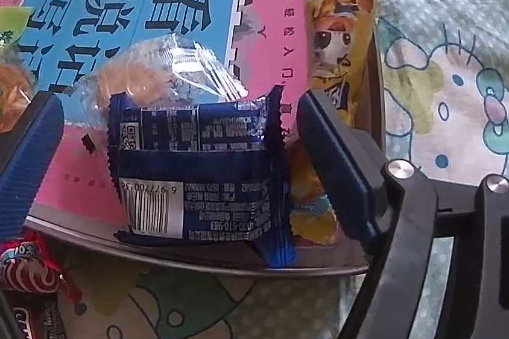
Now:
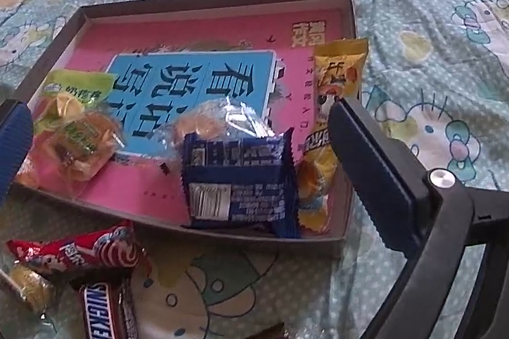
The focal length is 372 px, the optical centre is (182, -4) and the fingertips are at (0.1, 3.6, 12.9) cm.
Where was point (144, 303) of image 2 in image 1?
[78, 336]
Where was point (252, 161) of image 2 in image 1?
[216, 144]
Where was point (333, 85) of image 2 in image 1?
[340, 17]
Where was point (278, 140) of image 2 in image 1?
[257, 109]
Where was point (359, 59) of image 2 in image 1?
out of view
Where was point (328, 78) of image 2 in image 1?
[330, 5]
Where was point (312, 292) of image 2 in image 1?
[314, 325]
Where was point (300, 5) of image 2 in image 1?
out of view
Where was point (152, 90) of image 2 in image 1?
[75, 26]
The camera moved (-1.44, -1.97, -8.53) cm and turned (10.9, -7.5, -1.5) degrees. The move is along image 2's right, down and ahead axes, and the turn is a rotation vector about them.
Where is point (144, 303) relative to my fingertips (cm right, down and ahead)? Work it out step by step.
In image 1: (78, 336)
Lens distortion: too large to triangulate
Depth by eye ≈ 16.8 cm
Right of the camera ≈ -2.3 cm
Down from the camera ≈ 18.7 cm
From the fingertips = (right, down, depth) − fingertips = (-2.3, 18.7, 16.8) − (0.1, 3.6, 12.9) = (-2.4, 15.1, 3.9) cm
Between the fingers? no
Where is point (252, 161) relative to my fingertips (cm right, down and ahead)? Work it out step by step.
In image 1: (216, 144)
Lens distortion: too large to triangulate
Depth by eye ≈ 19.1 cm
Right of the camera ≈ 3.9 cm
Down from the camera ≈ 9.2 cm
From the fingertips = (right, down, depth) − fingertips = (3.9, 9.2, 19.1) − (0.1, 3.6, 12.9) = (3.8, 5.6, 6.2) cm
Between the fingers? no
